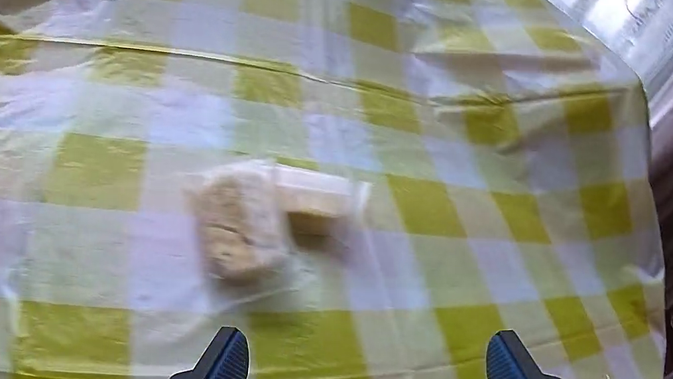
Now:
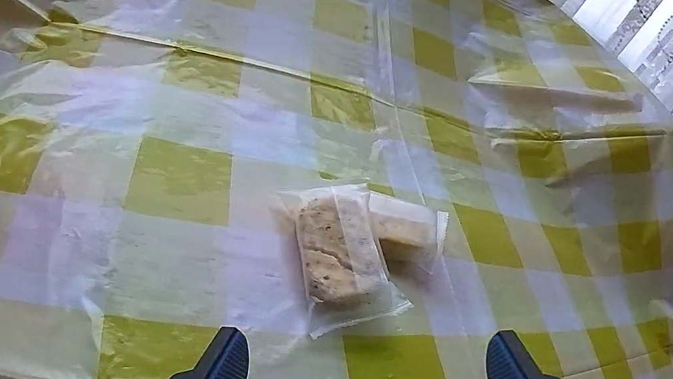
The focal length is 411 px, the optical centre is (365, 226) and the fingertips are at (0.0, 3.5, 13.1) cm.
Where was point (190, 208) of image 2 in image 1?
[104, 196]
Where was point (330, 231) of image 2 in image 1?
[232, 207]
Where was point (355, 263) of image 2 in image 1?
[255, 237]
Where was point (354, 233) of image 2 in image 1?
[256, 207]
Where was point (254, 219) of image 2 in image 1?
[165, 202]
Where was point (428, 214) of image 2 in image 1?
[347, 184]
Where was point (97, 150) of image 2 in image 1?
[24, 150]
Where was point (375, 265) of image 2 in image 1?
[275, 239]
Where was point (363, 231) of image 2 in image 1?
[266, 204]
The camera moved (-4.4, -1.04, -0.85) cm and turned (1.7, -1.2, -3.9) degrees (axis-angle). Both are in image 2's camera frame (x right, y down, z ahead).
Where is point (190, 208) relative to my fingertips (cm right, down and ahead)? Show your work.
In image 1: (104, 196)
Lens distortion: too large to triangulate
Depth by eye ≈ 19.9 cm
Right of the camera ≈ -9.0 cm
Down from the camera ≈ -0.9 cm
From the fingertips = (right, down, depth) − fingertips = (-9.0, -0.9, 19.9) − (0.0, 3.5, 13.1) = (-9.0, -4.4, 6.8) cm
Between the fingers? no
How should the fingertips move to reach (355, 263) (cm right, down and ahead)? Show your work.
In image 1: (255, 237)
Lens distortion: small
With the camera's turn undone = (255, 237) rotated by (-1.7, 1.2, 3.9) degrees = (263, 242)
Parallax in x = 263 − 355 = -92 px
Pixels from centre = 263 − 365 = -102 px
Depth = (focal length × move right − pixels from centre × move ahead) ÷ parallax = (411 × (-4.4) − (-102) × (-0.85)) ÷ (-92) = (-1808.4 − 86.7) ÷ (-92) = -1895.1 ÷ (-92) = 20.6 cm
Right of the camera = (x − centre x) × depth ÷ focal length = (355 − 365) × 20.6 ÷ 411 = -0.5 cm
Down from the camera = (y − centre y) × depth ÷ focal length = (263 − 226) × 20.6 ÷ 411 = 1.9 cm
From the fingertips = (right, down, depth) − fingertips = (-0.5, 1.9, 20.6) − (0.0, 3.5, 13.1) = (-0.5, -1.6, 7.5) cm
Between the fingers? no
